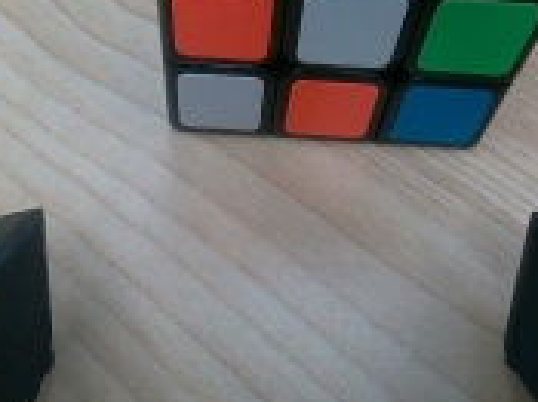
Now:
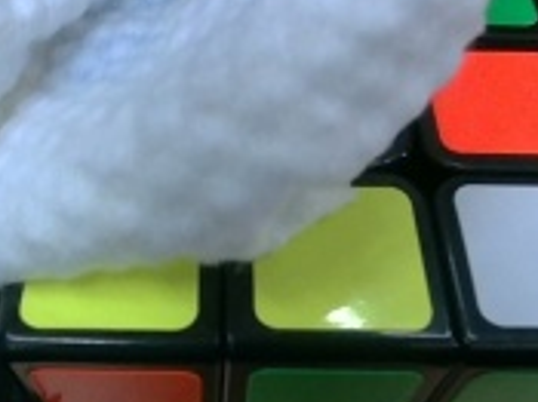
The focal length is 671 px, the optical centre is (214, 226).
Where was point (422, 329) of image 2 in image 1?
out of view
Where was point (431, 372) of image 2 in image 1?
on the gripper
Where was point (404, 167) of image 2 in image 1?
out of view
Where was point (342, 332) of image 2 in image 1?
out of view
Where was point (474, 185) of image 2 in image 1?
out of view
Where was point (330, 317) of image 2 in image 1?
out of view
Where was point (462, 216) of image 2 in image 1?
out of view
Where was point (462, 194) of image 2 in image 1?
out of view
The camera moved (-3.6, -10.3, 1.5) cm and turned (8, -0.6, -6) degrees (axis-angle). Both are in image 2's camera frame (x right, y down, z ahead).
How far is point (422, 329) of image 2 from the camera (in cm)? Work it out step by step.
Same point in image 1: out of view, so can't triangulate
Depth by eye ≈ 6.0 cm
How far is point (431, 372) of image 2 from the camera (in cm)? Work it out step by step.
Same point in image 1: it moves with the camera, so can't triangulate
Depth by eye ≈ 6.1 cm
